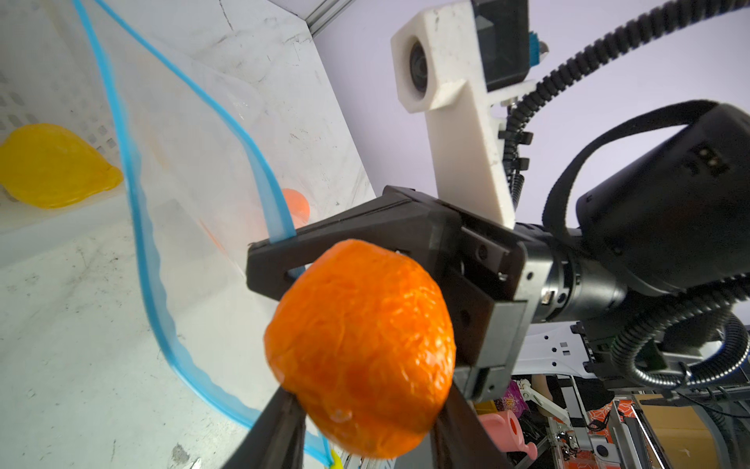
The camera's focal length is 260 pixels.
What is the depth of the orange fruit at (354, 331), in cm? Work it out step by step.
True span ≈ 5.0 cm
Opposite edges: (300, 276), (436, 415)
Span in pixels = √((436 − 300)² + (415 − 276)²) = 194 px
Depth = focal length × true span / span in pixels = 260 × 5.0 / 194 = 6.7 cm
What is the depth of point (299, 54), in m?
0.585
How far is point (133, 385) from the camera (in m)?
0.219
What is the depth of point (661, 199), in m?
0.109
